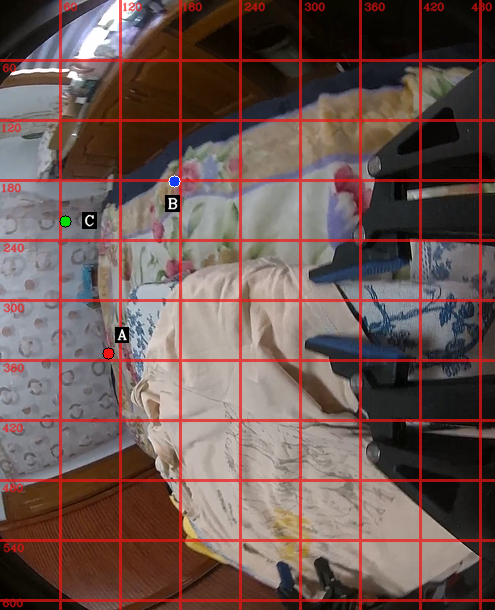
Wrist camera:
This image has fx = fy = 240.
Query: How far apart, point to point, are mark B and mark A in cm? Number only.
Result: 173.4
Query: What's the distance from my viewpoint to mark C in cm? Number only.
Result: 130.6
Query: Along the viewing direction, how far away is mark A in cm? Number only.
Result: 176.8
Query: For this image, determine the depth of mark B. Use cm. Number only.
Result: 61.1
